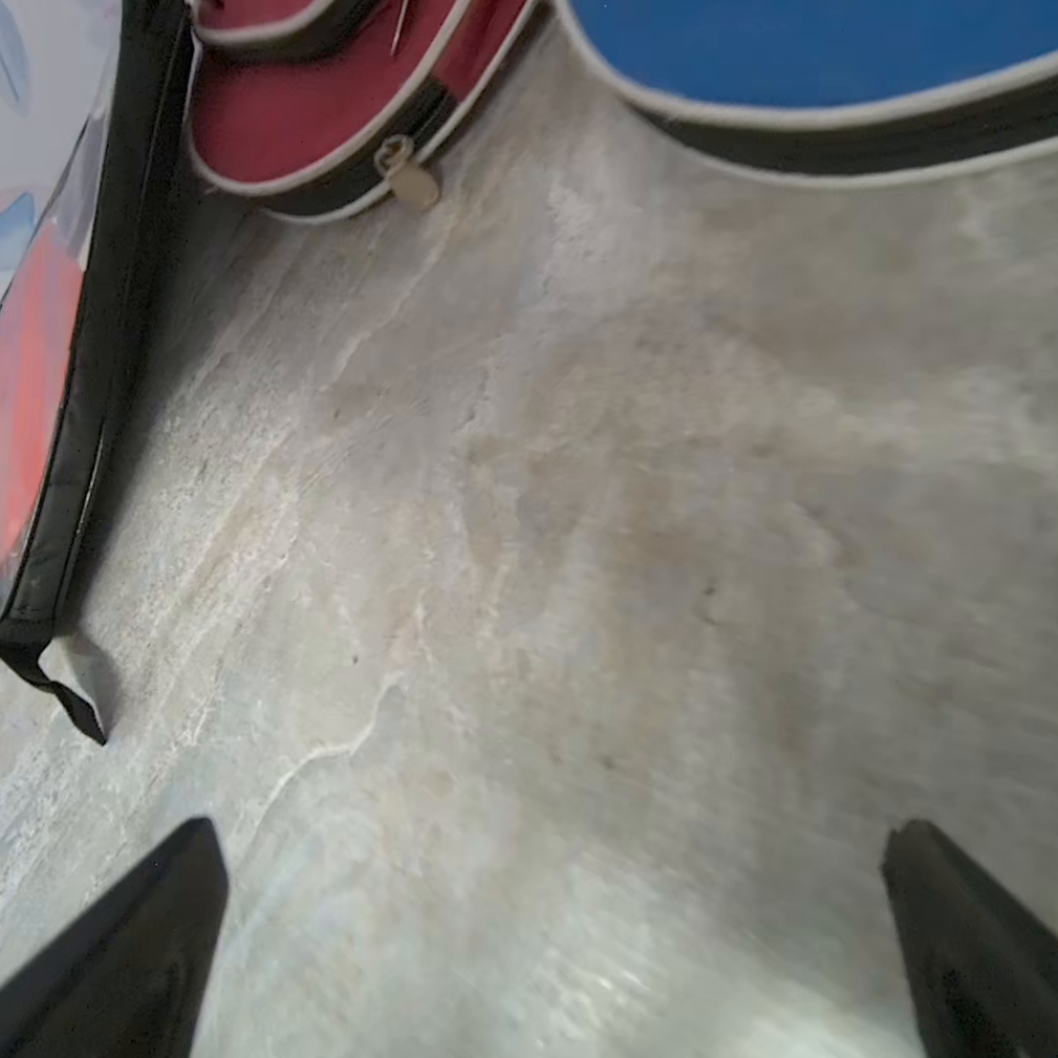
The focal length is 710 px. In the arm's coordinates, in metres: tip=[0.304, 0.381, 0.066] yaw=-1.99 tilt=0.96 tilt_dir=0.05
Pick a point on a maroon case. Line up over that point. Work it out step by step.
Maroon case: pixel (322, 69)
Where the gripper would land: (728, 825)
Gap right in the image ≈ -0.112 m
Gap up in the image ≈ 0.209 m
Image right, in the arm's axes = (cos(yaw), sin(yaw)) = (cos(-1.99), sin(-1.99)) = (-0.407, -0.913)
Image up, in the arm's axes = (-sin(yaw), cos(yaw)) = (0.913, -0.407)
Move = gap right · image right + gap up · image up = -0.112 · (-0.407, -0.913) + 0.209 · (0.913, -0.407) = (0.236, 0.017) m
Target = tip + move = (0.304, 0.381) + (0.236, 0.017) = (0.540, 0.398) m
Length of the move = √(0.236² + 0.017²) = 0.237 m
Already lined up (within 0.02 m)? 0.237 ≥ 0.02, so no
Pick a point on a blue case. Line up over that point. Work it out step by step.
Blue case: pixel (918, 13)
Where the gripper would land: (728, 825)
Gap right in the image ≈ 0.058 m
Gap up in the image ≈ 0.129 m
Image right, in the arm's axes = (cos(yaw), sin(yaw)) = (cos(-1.99), sin(-1.99)) = (-0.407, -0.913)
Image up, in the arm's axes = (-sin(yaw), cos(yaw)) = (0.913, -0.407)
Move = gap right · image right + gap up · image up = 0.058 · (-0.407, -0.913) + 0.129 · (0.913, -0.407) = (0.094, -0.105) m
Target = tip + move = (0.304, 0.381) + (0.094, -0.105) = (0.398, 0.276) m
Length of the move = √(0.094² + (-0.105)²) = 0.141 m
Already lined up (within 0.02 m)? 0.141 ≥ 0.02, so no
